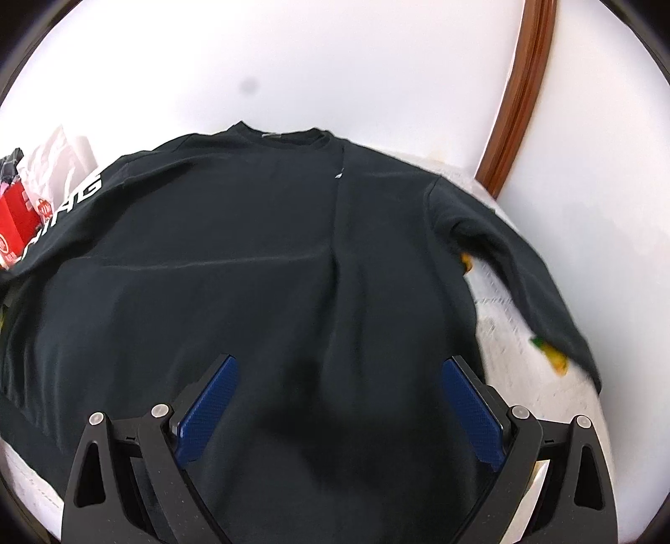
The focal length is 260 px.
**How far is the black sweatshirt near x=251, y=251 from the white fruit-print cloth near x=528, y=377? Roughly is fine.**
28 centimetres

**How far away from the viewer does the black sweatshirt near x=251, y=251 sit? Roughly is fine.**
21 centimetres

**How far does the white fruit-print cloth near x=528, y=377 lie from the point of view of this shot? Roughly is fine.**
18 centimetres

